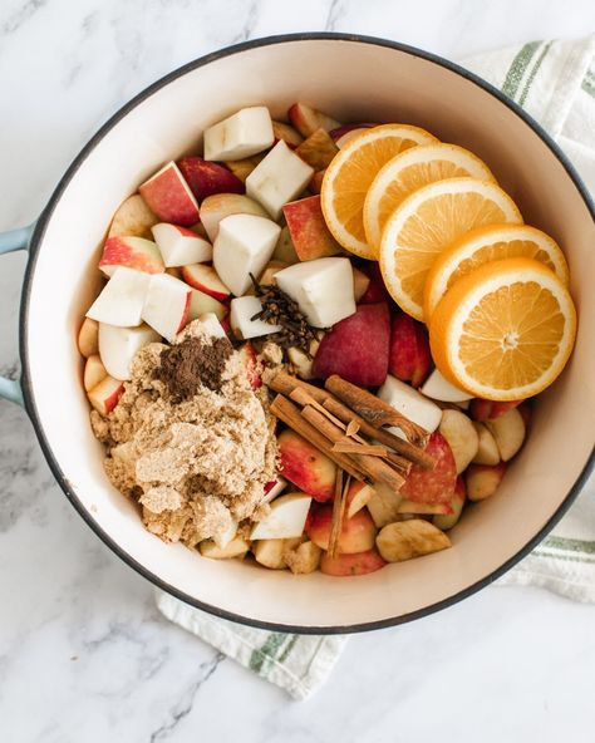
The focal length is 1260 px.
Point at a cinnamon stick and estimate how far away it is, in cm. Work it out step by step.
Pixel: (313, 434)
Edges: (273, 400), (363, 480)
Apparent size = √((363 - 273)² + (480 - 400)²) = 120 px
True size ≈ 6.2 cm
Distance from the camera = focal length · true size / apparent size = 1260 · 6.2 / 120 = 65.1 cm
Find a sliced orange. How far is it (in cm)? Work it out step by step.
Pixel: (503, 330)
Edges: (442, 373), (565, 288)
Apparent size = √((565 - 442)² + (373 - 288)²) = 150 px
True size ≈ 7.4 cm
Distance from the camera = focal length · true size / apparent size = 1260 · 7.4 / 150 = 62.2 cm
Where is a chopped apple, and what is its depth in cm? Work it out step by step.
Pixel: (357, 347)
Edges: (325, 378), (385, 305)
Apparent size = √((385 - 325)² + (378 - 305)²) = 94 px
True size ≈ 4.9 cm
Distance from the camera = focal length · true size / apparent size = 1260 · 4.9 / 94 = 65.7 cm
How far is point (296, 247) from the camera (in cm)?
65.1
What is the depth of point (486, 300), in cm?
61.2
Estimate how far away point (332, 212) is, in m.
0.640
